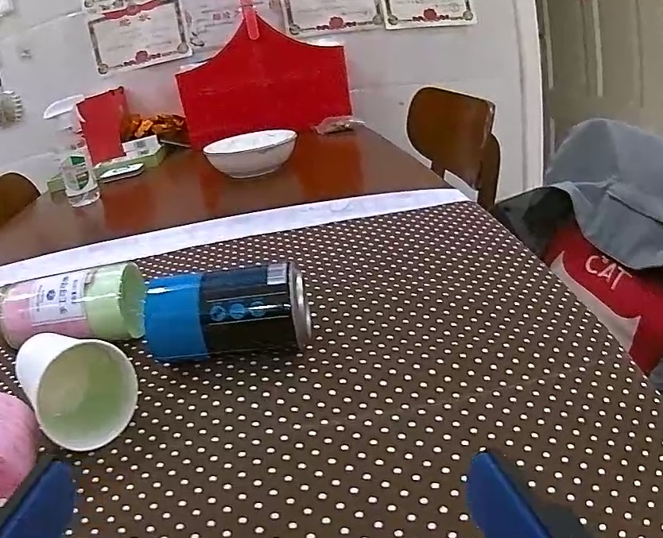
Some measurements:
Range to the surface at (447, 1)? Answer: 50.3 in.
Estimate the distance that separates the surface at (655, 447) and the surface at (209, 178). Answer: 32.3 in.
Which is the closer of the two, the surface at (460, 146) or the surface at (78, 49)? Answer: The surface at (460, 146).
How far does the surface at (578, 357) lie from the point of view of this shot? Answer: 12.5 in.
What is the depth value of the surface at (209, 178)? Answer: 34.8 in.
